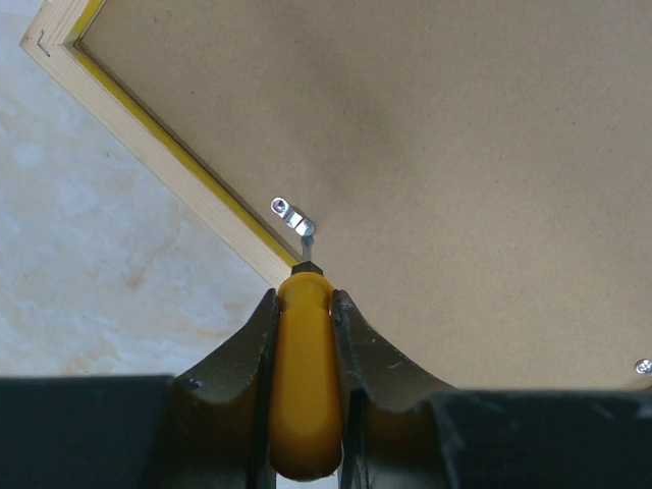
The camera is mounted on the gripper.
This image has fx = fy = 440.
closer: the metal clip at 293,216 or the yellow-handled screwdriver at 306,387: The yellow-handled screwdriver
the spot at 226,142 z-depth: 20 cm
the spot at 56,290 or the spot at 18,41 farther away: The spot at 56,290
